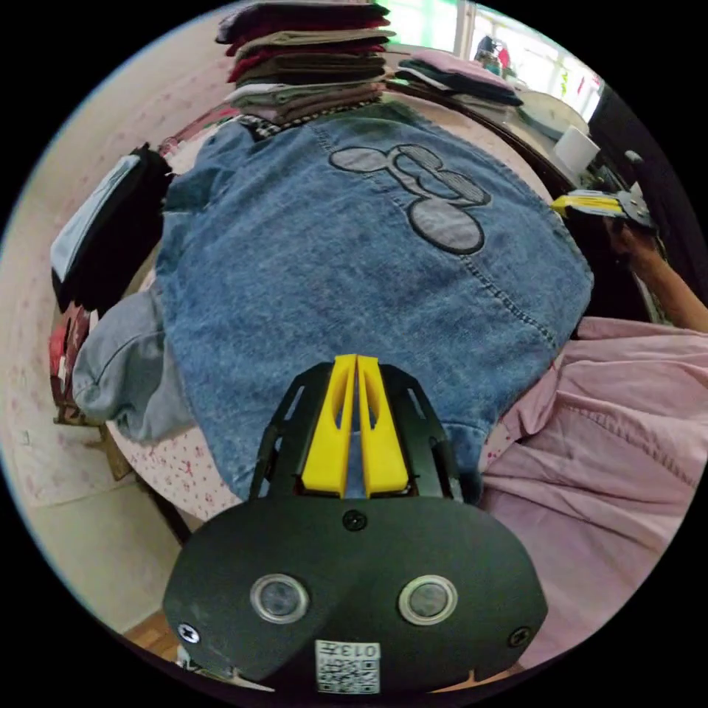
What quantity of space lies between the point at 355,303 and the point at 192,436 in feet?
0.92

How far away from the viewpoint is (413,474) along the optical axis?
0.205 feet

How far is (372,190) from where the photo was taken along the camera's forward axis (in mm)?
239

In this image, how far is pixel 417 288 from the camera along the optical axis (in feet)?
0.72

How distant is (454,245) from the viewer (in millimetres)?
219

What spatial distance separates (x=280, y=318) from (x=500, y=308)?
249 mm

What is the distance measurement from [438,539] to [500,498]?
0.615ft

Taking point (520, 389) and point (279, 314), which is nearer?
point (520, 389)

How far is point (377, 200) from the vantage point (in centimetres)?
23.7

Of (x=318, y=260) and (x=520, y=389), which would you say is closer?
(x=520, y=389)

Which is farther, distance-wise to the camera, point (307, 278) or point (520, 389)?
point (307, 278)

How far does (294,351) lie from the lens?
0.21m

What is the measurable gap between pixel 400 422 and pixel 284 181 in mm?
388

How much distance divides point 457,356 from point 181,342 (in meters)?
0.35

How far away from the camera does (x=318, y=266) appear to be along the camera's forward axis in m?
0.23

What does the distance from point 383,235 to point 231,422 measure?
0.28 metres

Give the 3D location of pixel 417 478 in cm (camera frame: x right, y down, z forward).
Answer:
(2.0, 3.9, 6.1)

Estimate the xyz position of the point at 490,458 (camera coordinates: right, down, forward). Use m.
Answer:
(0.156, 0.113, 0.196)

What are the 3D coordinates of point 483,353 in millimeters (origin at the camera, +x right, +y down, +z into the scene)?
(133, -7, 194)

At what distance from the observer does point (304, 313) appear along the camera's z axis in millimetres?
216

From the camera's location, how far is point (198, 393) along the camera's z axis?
20.5 centimetres
